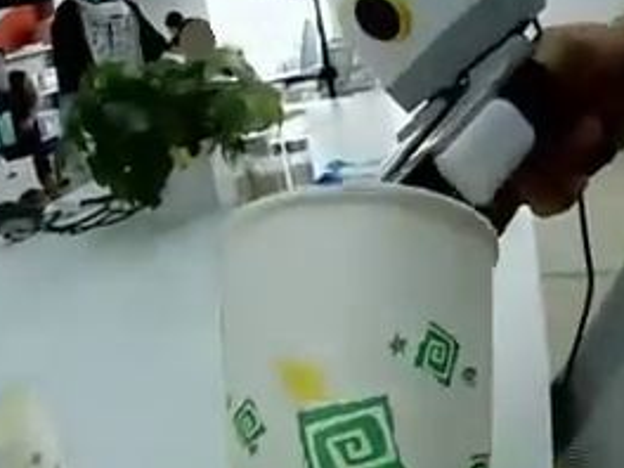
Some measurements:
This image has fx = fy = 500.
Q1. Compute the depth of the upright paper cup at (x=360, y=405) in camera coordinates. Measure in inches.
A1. 3.3

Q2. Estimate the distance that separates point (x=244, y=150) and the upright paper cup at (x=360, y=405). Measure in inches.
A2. 30.2

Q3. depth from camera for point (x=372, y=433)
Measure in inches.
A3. 3.2

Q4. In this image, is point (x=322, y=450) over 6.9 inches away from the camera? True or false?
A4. false

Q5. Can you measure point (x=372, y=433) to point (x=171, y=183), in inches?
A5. 31.4

